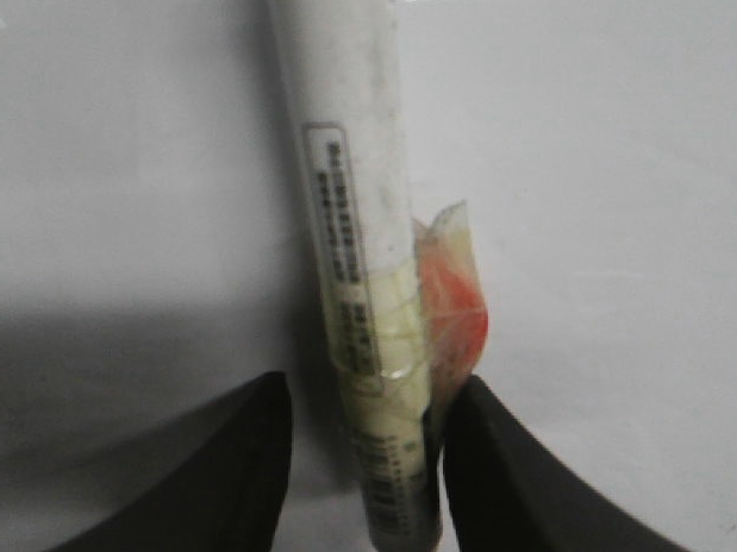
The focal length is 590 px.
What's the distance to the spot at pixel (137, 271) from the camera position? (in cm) The spot at pixel (137, 271) sits about 10.6 cm away.
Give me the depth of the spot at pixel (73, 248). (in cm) The camera is 10.2 cm from the spot at pixel (73, 248).
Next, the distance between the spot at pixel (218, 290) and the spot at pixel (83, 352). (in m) roughly 0.028 m
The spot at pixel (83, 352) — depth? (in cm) It's 11.1 cm away.
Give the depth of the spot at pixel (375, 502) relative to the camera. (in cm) Looks like 10.6 cm.
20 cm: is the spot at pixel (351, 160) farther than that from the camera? no
